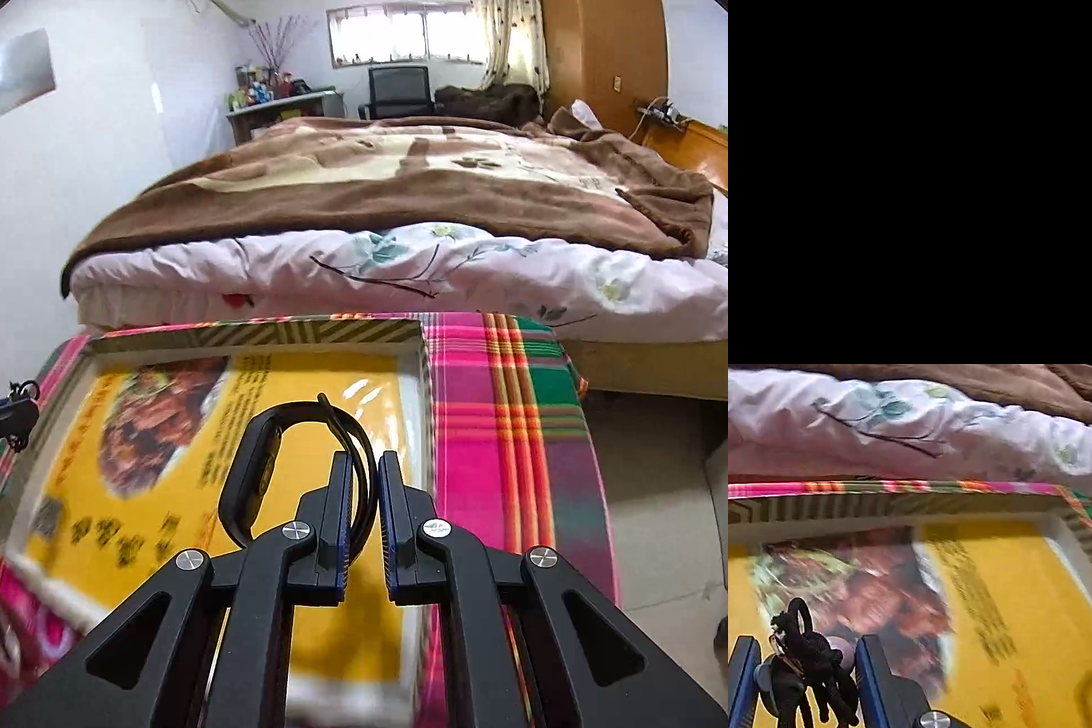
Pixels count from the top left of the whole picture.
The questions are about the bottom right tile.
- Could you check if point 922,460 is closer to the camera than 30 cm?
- no
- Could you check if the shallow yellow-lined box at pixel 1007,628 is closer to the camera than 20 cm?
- no
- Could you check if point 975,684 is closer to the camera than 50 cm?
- yes
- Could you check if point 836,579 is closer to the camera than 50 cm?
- yes
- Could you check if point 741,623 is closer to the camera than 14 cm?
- no
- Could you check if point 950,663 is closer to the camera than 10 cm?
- no
